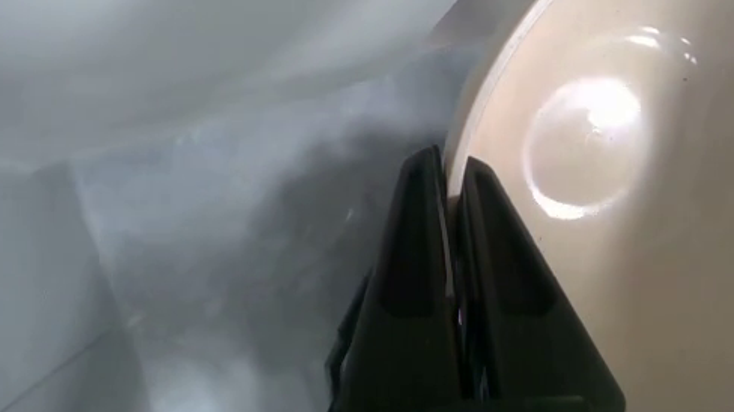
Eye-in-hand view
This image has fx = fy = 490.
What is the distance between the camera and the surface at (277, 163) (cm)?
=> 72.2 centimetres.
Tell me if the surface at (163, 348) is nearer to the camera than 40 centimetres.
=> No.
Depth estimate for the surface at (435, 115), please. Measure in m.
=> 0.764 metres.
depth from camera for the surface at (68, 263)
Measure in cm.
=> 59.7 centimetres.
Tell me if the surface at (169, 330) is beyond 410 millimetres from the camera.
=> Yes.
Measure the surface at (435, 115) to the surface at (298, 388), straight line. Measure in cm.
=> 46.6 centimetres.
